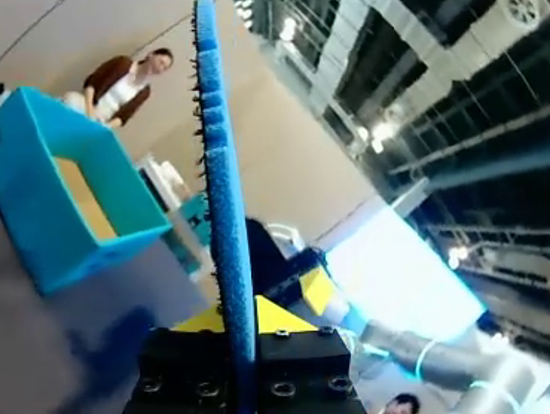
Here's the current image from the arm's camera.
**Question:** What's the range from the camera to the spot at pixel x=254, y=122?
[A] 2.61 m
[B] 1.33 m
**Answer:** A

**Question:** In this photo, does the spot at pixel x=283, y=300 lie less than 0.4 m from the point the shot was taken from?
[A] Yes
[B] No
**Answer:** A

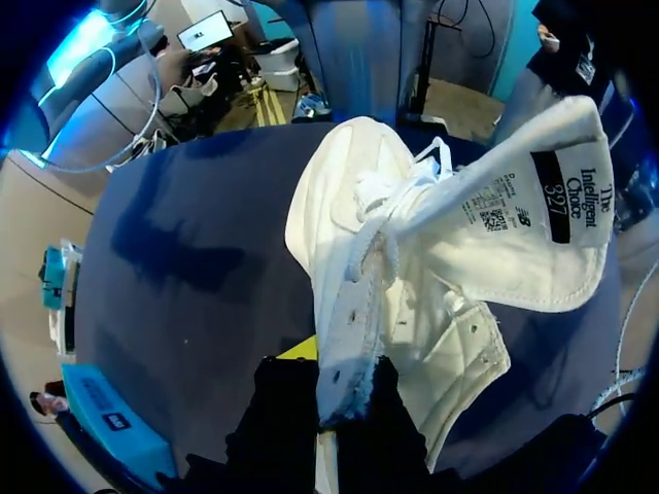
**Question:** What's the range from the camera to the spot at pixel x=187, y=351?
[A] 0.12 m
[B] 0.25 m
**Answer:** B

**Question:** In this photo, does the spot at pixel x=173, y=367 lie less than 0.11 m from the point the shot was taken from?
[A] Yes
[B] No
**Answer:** B

